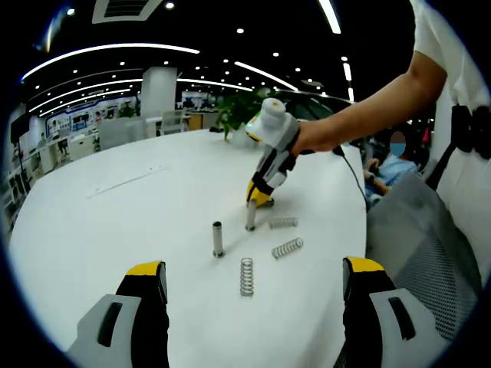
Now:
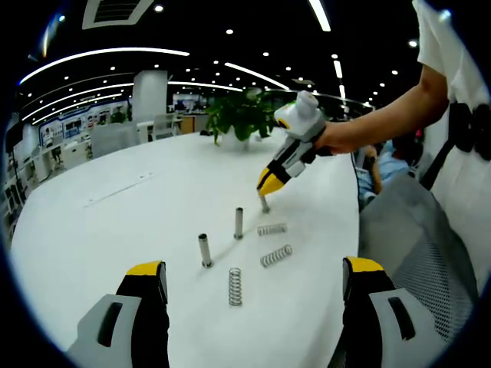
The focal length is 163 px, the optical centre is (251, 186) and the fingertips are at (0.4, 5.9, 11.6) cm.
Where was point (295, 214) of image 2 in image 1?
[304, 210]
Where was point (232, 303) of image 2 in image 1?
[243, 293]
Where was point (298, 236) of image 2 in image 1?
[307, 231]
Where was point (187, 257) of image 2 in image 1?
[197, 248]
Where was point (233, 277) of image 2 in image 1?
[245, 268]
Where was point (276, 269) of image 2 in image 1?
[287, 261]
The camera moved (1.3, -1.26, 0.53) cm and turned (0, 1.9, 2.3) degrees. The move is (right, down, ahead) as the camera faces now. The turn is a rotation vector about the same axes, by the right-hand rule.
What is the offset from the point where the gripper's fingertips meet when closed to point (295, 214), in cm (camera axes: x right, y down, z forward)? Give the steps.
Match in image 1: (304, 210)
Lens distortion: small
Without the rotation = (304, 210) rotated by (0, -1.9, -2.3) degrees = (299, 208)
Disparity in y = 208 - 214 = -6 px, too small to triangulate
Depth ≈ 34.8 cm
Right of the camera ≈ 9.8 cm
Down from the camera ≈ 6.1 cm
Offset = (right, down, depth) - fingertips = (9.8, 6.1, 34.8) - (0.4, 5.9, 11.6) = (9.4, 0.2, 23.2) cm
If I closed now, would that point be between the fingertips? no
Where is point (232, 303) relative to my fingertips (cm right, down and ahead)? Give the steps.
Match in image 1: (243, 293)
Lens distortion: too large to triangulate
Depth ≈ 16.4 cm
Right of the camera ≈ -2.3 cm
Down from the camera ≈ 14.5 cm
Offset = (right, down, depth) - fingertips = (-2.3, 14.5, 16.4) - (0.4, 5.9, 11.6) = (-2.7, 8.6, 4.8) cm
If I closed now, would that point be between the fingertips? no
